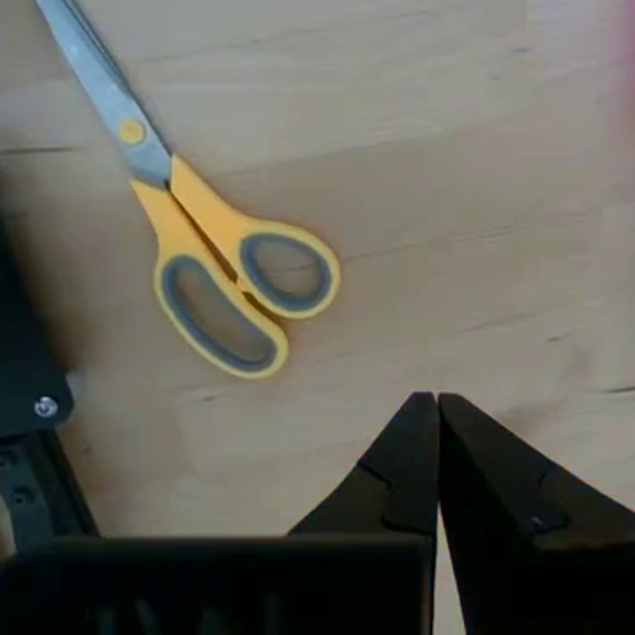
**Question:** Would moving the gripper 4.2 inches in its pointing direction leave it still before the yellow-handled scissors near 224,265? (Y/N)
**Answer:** Y

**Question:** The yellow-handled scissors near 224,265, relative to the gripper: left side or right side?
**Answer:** Going by the photo, left.

